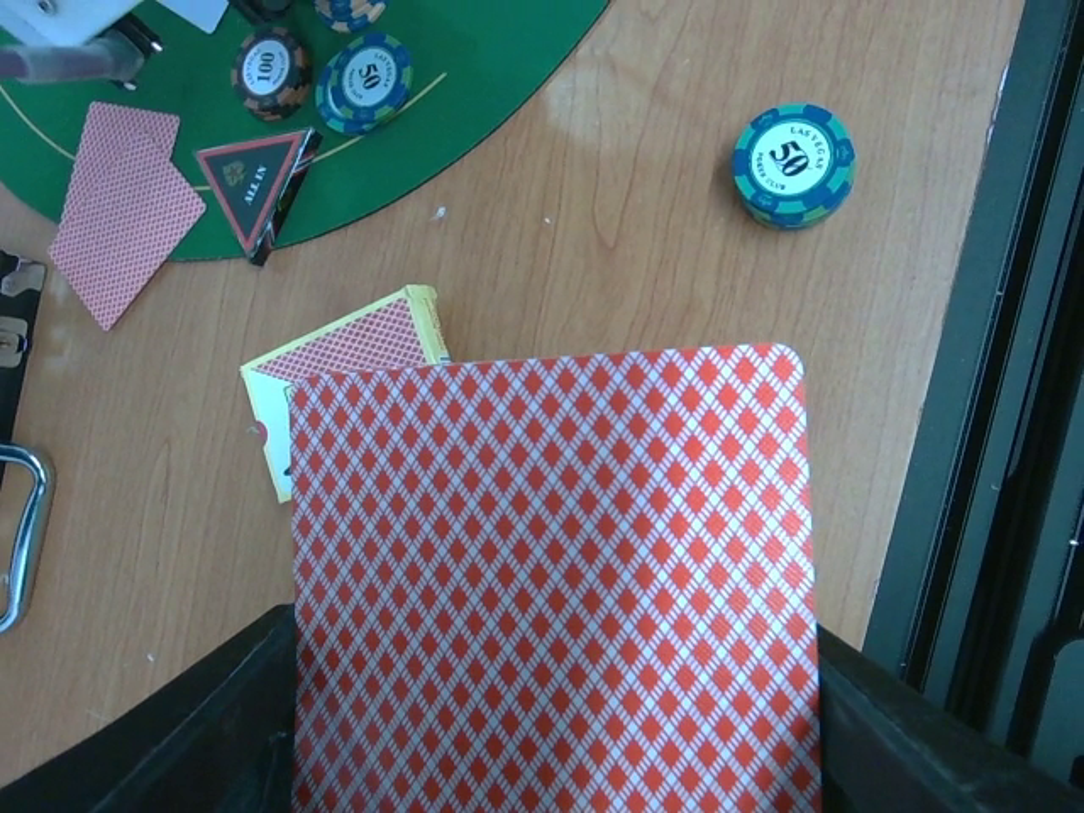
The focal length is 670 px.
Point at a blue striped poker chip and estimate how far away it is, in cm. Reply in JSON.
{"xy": [796, 161], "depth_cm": 23.3}
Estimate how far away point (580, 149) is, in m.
0.274
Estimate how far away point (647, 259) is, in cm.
26.4
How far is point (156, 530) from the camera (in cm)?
33.0
